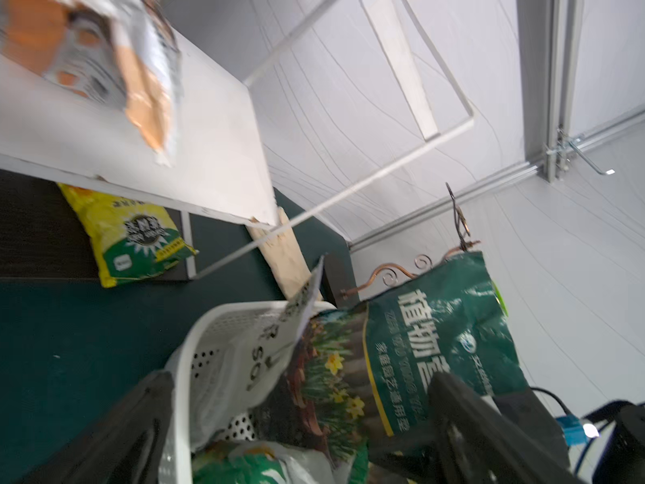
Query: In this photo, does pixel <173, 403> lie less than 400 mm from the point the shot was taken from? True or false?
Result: True
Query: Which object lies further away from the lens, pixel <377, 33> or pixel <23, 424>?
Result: Of pixel <377, 33> and pixel <23, 424>, the more distant from the viewpoint is pixel <23, 424>.
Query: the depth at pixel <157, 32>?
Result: In this image, the depth of pixel <157, 32> is roughly 97 mm.
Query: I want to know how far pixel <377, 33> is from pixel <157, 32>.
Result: The 3D distance between pixel <377, 33> and pixel <157, 32> comes to 93 mm.
